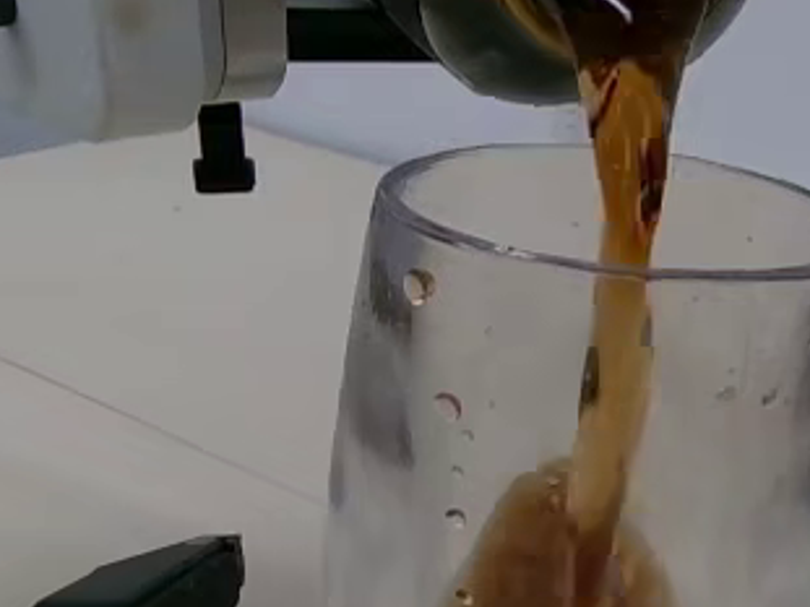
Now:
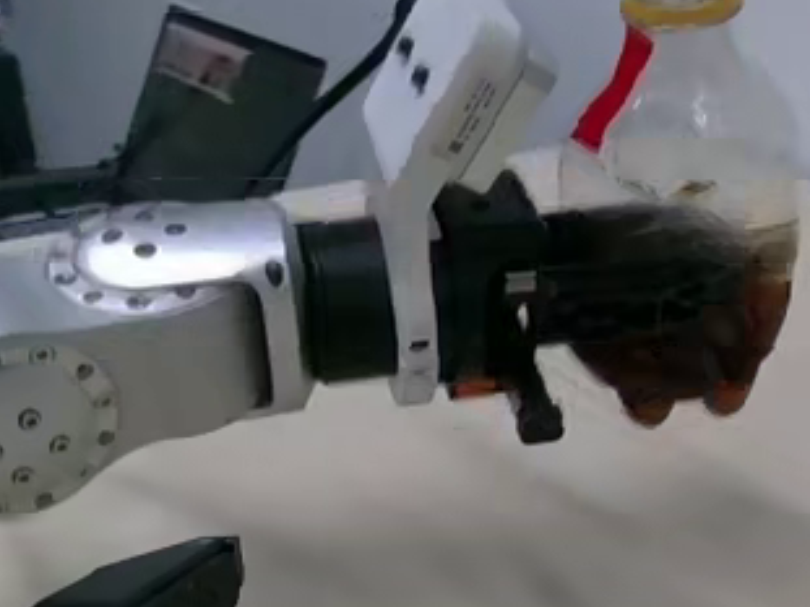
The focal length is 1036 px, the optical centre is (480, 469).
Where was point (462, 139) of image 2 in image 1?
moved
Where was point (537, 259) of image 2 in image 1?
moved
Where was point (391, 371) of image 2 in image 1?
moved
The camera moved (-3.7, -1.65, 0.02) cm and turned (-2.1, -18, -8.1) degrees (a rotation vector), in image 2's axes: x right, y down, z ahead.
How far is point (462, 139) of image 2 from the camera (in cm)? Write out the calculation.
Match in image 1: it moved, so can't triangulate
Depth ~ 25.4 cm
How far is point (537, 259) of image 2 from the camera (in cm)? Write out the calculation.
Match in image 1: it moved, so can't triangulate
Depth ~ 29.3 cm
